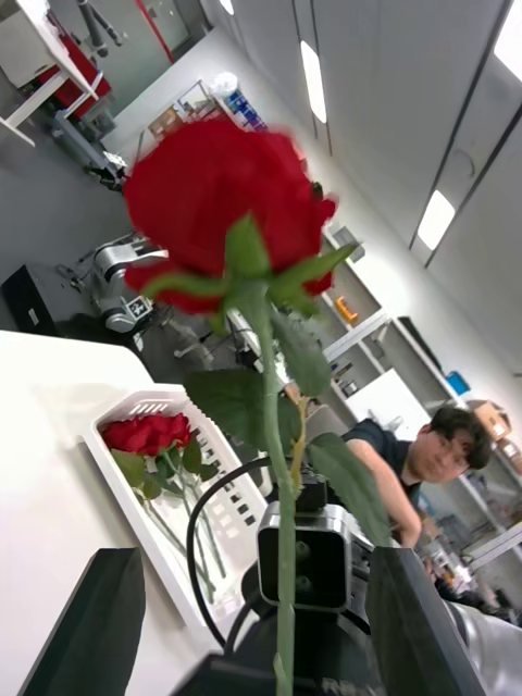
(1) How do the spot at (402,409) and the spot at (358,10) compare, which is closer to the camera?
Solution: spot at (402,409)
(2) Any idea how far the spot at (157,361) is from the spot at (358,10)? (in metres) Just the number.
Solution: 3.17
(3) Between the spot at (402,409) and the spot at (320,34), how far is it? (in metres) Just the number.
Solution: 3.68
